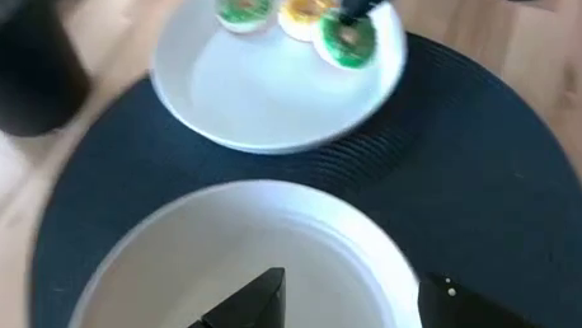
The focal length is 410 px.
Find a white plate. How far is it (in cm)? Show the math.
Position in the image: (248, 87)
Endpoints: (152, 62), (395, 84)
Apparent size = √((395 − 152)² + (84 − 62)²) = 244 px
Physical size ≈ 18.5 cm
Distance = focal length × physical size / apparent size = 410 × 18.5 / 244 = 31.1 cm
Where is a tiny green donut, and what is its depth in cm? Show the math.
Position in the image: (350, 40)
Endpoints: (319, 33), (374, 47)
Apparent size = √((374 − 319)² + (47 − 33)²) = 57 px
Physical size ≈ 4.3 cm
Distance = focal length × physical size / apparent size = 410 × 4.3 / 57 = 30.9 cm
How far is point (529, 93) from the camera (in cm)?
32.4
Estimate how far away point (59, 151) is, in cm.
31.4
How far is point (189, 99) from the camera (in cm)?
31.7
